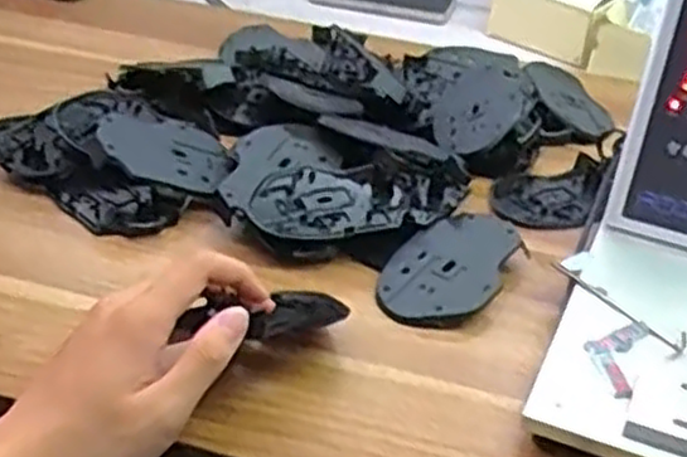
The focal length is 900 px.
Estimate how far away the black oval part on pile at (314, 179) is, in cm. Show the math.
Endpoints: (240, 138), (397, 227)
True span ≈ 12.5 cm
Span in pixels = √((397 - 240)² + (227 - 138)²) = 180 px
Depth = focal length · true span / span in pixels = 900 · 12.5 / 180 = 62.5 cm
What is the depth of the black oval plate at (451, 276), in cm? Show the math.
Endpoints: (396, 252), (526, 252)
True span ≈ 8.4 cm
Span in pixels = 526 - 396 = 130 px
Depth = focal length · true span / span in pixels = 900 · 8.4 / 130 = 58.2 cm
